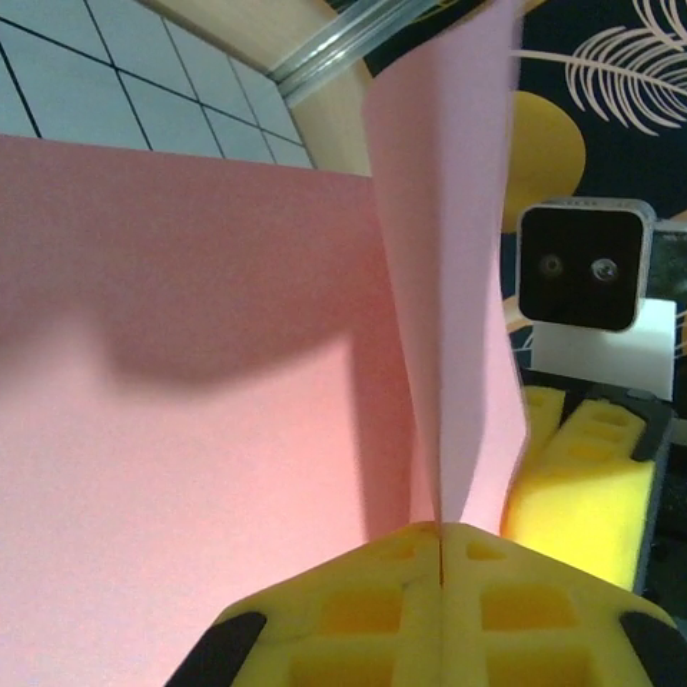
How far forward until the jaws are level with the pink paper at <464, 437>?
16 millimetres ahead.
